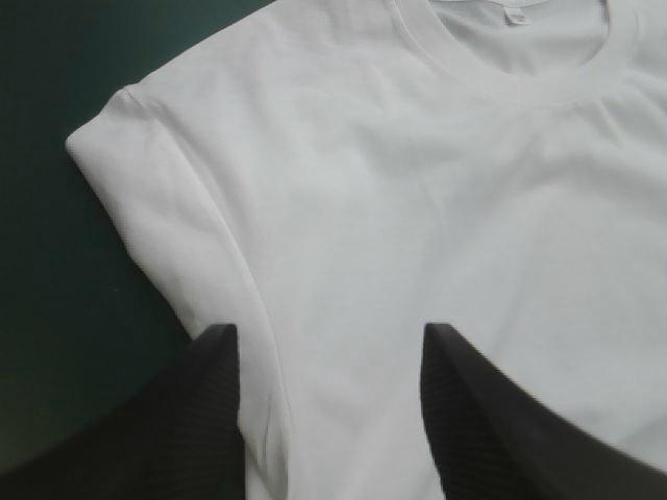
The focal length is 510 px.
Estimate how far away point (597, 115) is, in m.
0.322
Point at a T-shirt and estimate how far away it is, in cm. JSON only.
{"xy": [341, 176], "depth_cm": 27.6}
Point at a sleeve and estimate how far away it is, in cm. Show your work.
Location: (136, 161)
Opposite edges: (122, 238), (209, 186)
Size in pixels = √((209 − 122)² + (238 − 186)²) = 101 px
Physical size ≈ 4.7 cm
Distance = focal length × physical size ÷ size in pixels = 510 × 4.7 ÷ 101 = 23.7 cm
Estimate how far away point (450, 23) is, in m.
0.318
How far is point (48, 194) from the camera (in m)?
0.254
